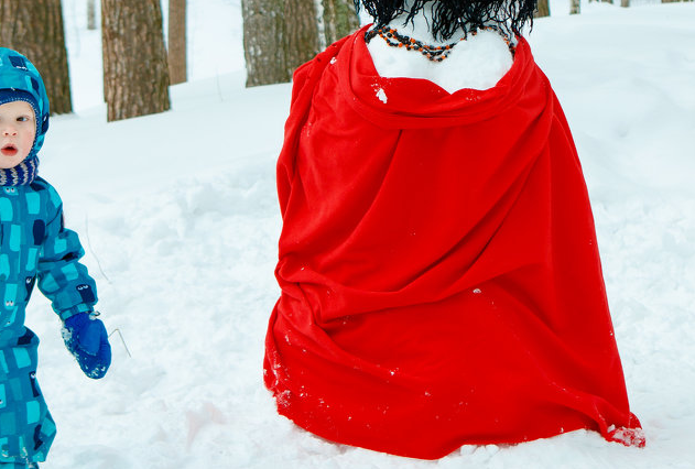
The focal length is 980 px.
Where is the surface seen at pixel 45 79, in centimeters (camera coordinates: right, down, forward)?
(-228, -116, 722)

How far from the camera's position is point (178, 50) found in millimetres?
13062

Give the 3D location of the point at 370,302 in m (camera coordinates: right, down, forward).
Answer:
(0.07, 0.20, 2.88)

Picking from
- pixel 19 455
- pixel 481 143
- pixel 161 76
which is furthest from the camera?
pixel 161 76

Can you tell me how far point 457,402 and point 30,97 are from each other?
144 cm

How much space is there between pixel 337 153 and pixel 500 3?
2.20ft

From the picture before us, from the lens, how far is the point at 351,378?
2952 mm

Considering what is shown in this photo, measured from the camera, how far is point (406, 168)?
285 cm

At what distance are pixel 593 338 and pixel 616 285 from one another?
155 cm

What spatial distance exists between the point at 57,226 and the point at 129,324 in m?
1.69

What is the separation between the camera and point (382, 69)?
294 cm

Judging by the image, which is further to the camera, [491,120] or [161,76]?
[161,76]

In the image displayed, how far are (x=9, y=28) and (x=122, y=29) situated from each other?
2.89ft

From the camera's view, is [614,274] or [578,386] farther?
[614,274]

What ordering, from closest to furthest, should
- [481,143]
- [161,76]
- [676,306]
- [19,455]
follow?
[19,455]
[481,143]
[676,306]
[161,76]

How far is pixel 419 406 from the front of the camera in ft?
9.31

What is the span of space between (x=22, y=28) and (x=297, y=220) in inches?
191

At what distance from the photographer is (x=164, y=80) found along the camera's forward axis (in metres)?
7.33

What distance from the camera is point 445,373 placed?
9.28 feet

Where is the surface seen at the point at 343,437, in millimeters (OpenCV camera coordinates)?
(-14, 599, 2953)

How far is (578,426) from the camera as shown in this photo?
2.93m

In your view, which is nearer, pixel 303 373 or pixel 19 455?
pixel 19 455

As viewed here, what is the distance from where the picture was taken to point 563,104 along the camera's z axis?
6185 mm
